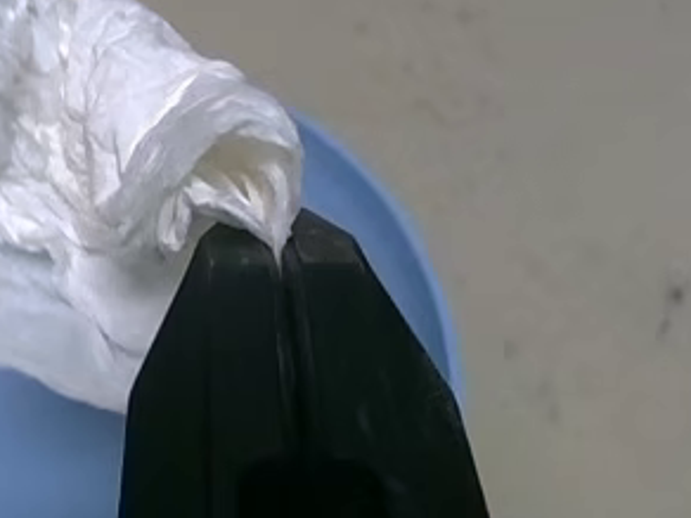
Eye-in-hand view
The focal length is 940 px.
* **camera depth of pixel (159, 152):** 119 mm.
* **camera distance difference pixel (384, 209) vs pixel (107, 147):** 110 mm.
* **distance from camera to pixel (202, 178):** 120 mm.
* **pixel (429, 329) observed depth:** 220 mm.
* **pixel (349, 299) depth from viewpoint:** 102 mm.
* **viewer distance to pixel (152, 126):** 122 mm.
